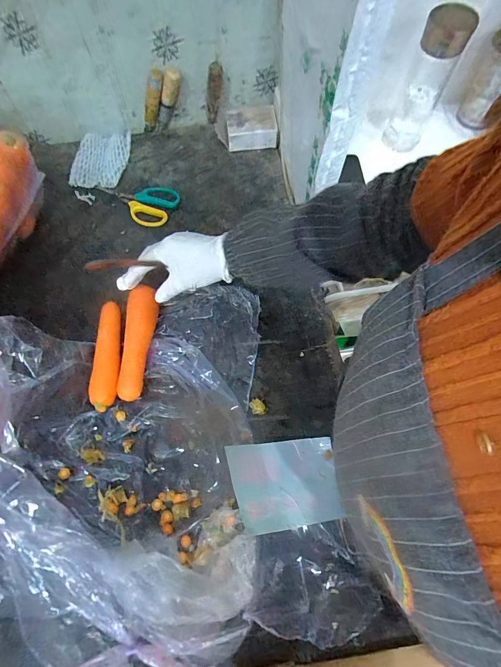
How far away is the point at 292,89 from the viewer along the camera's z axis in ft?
1.59

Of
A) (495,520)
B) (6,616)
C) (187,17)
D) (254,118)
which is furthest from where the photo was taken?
(254,118)

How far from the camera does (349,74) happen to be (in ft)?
1.25

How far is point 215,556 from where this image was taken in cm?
35.0

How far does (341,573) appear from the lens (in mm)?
354

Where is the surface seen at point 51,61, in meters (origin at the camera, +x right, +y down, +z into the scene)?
(-0.324, -0.430, 0.577)

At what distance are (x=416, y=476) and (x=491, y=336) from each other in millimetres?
80

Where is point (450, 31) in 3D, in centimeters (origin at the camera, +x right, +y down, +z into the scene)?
(26.8, -40.1, 51.9)

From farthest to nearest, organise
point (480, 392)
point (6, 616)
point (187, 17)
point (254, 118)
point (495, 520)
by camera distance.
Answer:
point (254, 118)
point (187, 17)
point (6, 616)
point (480, 392)
point (495, 520)

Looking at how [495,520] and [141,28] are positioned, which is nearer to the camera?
[495,520]

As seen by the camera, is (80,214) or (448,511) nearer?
(448,511)

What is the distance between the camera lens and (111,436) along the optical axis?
1.373ft

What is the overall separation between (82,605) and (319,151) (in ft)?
1.90

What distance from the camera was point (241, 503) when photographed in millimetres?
348

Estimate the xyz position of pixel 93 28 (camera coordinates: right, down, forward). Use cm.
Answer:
(-24.6, -46.2, 56.2)

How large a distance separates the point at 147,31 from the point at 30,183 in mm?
310

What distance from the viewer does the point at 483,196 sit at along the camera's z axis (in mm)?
216

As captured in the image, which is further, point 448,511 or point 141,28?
point 141,28

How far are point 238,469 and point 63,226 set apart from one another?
508mm

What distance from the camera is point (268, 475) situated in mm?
382

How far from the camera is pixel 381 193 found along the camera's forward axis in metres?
0.36

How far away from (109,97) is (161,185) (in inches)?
7.33

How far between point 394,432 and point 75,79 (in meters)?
0.74
